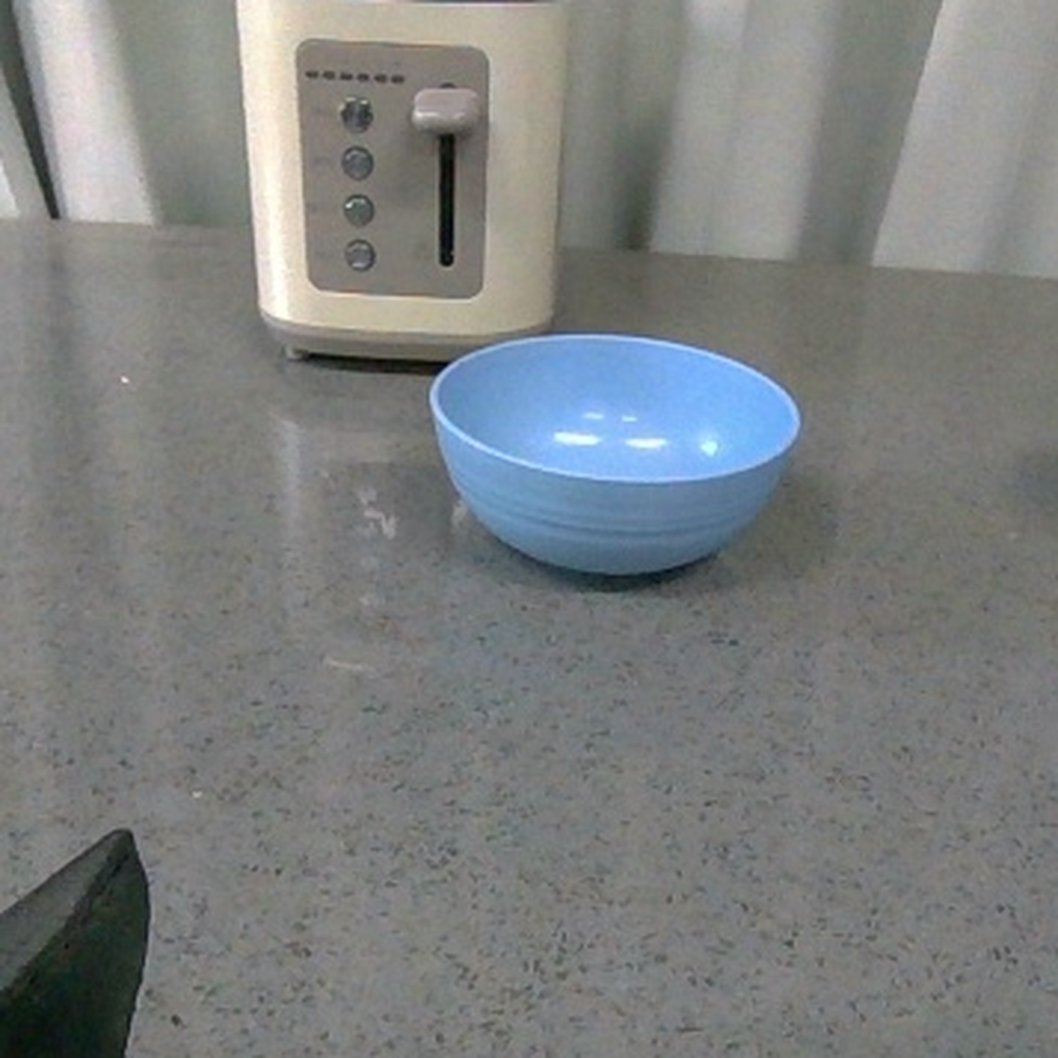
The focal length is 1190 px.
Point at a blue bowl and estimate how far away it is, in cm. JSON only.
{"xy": [614, 454], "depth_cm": 49.3}
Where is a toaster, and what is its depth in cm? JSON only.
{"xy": [404, 60], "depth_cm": 50.1}
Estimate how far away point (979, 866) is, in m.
0.31
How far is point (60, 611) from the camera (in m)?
0.40
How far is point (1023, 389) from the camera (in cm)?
61.7
